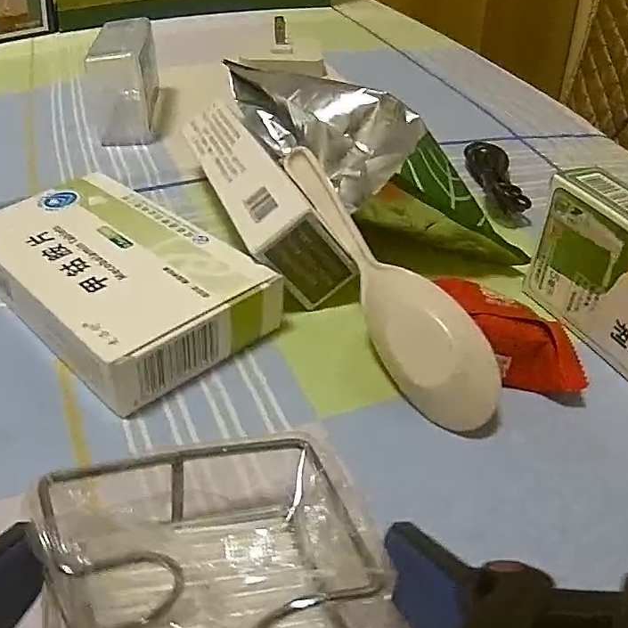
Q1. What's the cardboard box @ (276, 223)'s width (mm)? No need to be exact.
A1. 28 millimetres

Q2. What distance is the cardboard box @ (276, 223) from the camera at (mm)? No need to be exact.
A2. 230 millimetres

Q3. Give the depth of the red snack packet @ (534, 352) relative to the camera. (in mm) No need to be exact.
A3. 209 millimetres

